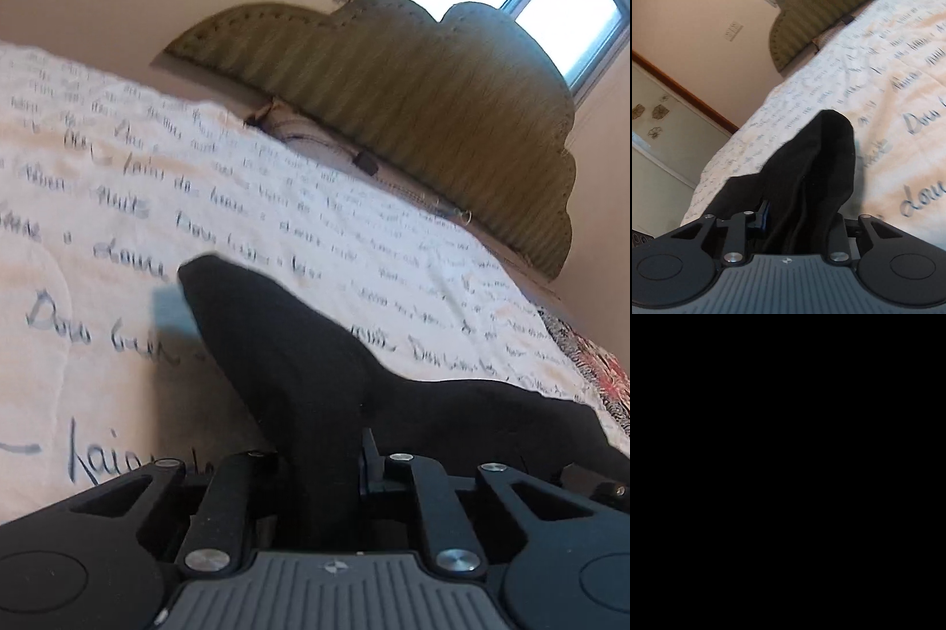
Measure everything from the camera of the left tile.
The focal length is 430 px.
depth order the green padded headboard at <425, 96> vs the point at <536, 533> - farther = The green padded headboard at <425, 96>
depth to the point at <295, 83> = 128cm
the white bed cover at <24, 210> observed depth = 19cm
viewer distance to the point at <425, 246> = 61cm
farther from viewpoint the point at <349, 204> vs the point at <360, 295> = The point at <349, 204>
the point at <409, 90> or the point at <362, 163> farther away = The point at <409, 90>
